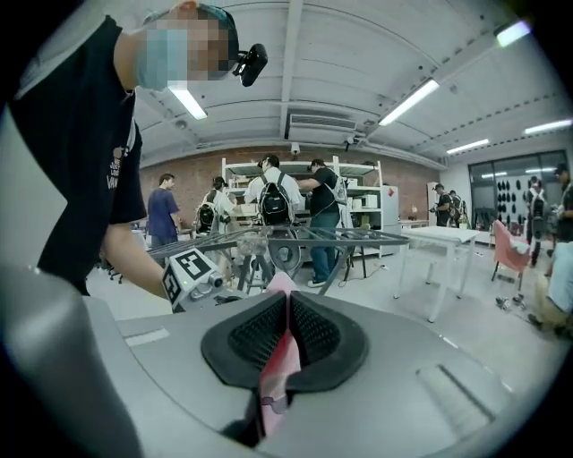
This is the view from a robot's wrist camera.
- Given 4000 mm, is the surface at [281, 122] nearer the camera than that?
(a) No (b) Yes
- b
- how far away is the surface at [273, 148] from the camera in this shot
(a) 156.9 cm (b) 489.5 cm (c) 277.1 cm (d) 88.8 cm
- c
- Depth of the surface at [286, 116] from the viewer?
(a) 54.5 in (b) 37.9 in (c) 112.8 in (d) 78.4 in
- d
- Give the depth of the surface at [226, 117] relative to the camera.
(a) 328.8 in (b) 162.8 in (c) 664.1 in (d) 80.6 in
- d
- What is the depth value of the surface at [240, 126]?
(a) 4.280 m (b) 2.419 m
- b
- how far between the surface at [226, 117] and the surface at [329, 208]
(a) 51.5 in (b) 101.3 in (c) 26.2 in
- b
